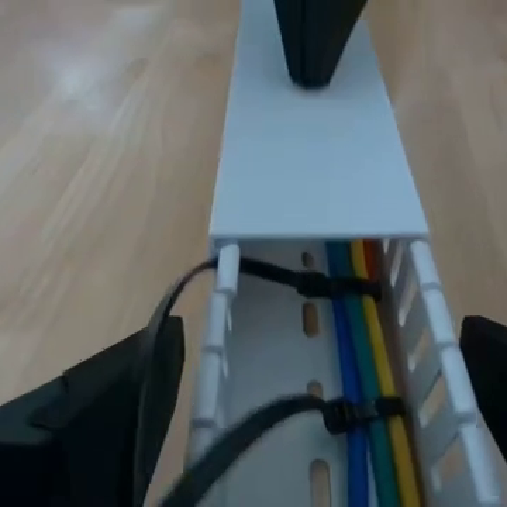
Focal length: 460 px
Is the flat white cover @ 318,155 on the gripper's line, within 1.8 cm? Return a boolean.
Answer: false
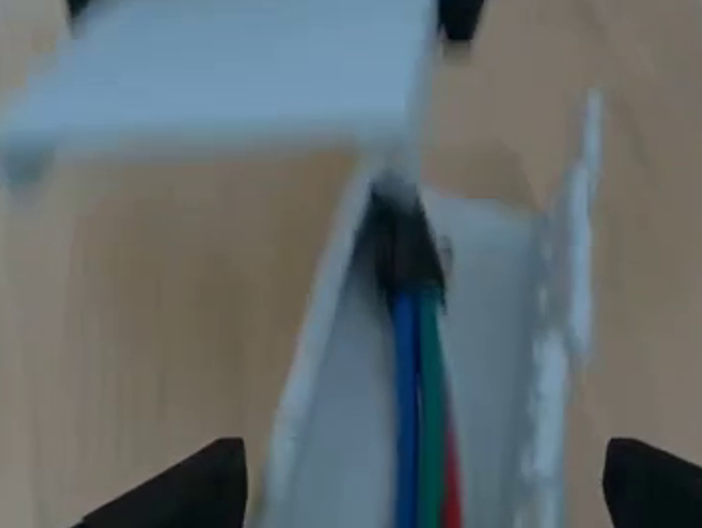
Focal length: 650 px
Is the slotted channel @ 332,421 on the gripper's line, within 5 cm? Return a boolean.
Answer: true
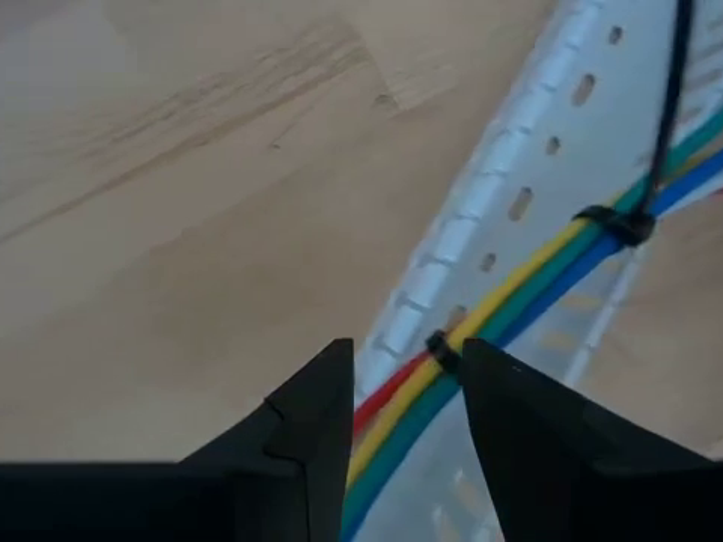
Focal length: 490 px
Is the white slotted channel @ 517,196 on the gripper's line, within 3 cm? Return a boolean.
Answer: false
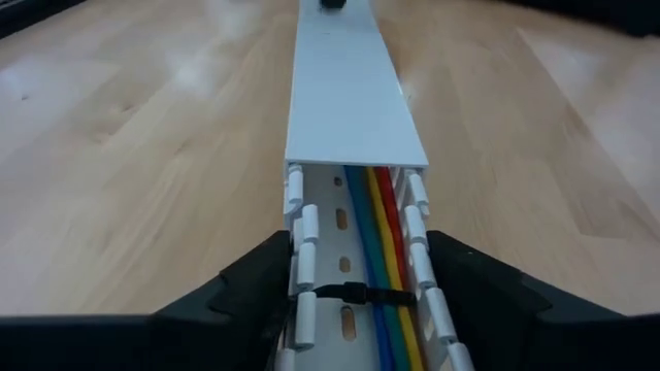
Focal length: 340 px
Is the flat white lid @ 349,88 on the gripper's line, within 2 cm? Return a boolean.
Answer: false
